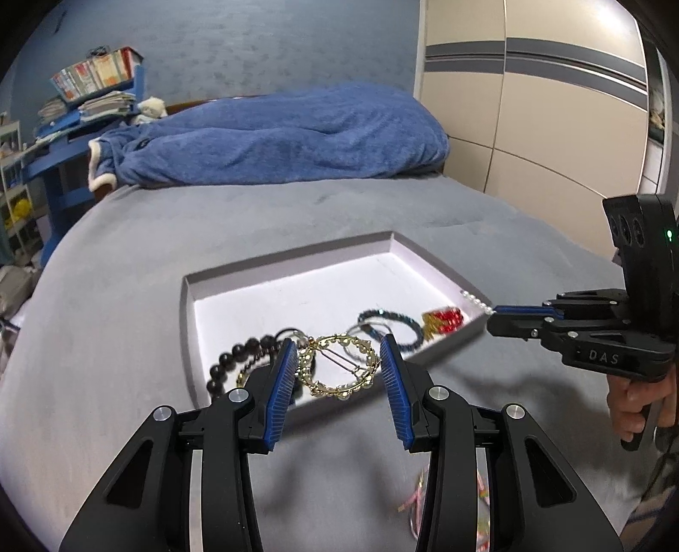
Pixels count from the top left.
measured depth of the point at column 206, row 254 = 37 cm
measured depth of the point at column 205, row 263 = 35 cm
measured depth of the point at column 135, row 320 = 24 cm
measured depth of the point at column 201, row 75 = 107 cm
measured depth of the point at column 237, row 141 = 77 cm
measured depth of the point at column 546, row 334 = 13 cm
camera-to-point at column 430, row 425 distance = 7 cm
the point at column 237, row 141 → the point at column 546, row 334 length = 95 cm
